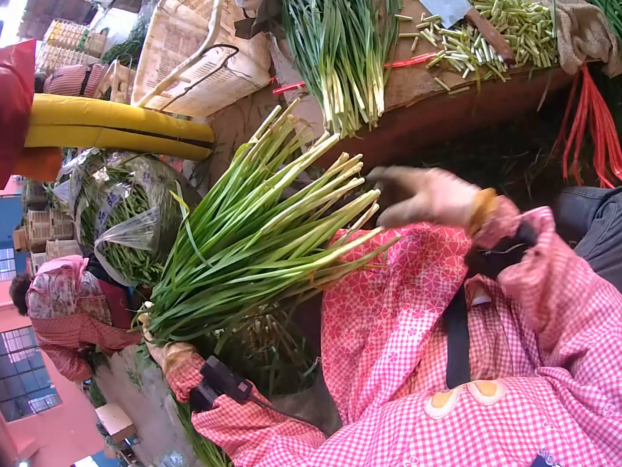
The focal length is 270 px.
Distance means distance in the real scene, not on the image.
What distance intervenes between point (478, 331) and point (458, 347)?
0.106ft

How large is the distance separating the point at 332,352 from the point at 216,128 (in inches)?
38.82

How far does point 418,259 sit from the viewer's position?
0.34 metres

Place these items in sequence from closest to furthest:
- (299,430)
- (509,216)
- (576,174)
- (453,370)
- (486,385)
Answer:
(486,385), (509,216), (453,370), (299,430), (576,174)

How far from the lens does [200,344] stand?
37.9 cm

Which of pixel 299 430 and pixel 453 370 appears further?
pixel 299 430

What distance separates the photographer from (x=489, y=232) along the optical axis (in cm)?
22.3

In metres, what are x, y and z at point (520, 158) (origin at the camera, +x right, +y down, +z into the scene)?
(0.506, -0.187, 0.486)

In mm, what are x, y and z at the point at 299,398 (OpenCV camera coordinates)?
(-27, 280, 393)

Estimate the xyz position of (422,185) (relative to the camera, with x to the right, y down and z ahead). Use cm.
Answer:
(11.9, -5.2, 26.6)

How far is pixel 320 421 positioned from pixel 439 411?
32.0cm

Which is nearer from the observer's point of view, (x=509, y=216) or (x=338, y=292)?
(x=509, y=216)

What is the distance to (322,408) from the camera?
0.41 metres

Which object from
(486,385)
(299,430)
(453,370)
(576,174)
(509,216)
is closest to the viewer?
(486,385)

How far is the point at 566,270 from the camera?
170 mm

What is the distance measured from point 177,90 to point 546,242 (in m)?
0.96

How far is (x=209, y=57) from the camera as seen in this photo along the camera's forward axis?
587mm

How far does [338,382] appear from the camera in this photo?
1.096 ft

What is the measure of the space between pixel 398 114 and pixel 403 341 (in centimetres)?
37.0

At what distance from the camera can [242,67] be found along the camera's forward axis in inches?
27.61

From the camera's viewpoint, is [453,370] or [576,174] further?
[576,174]

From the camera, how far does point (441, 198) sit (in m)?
0.25

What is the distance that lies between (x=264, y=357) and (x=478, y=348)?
35.5 cm
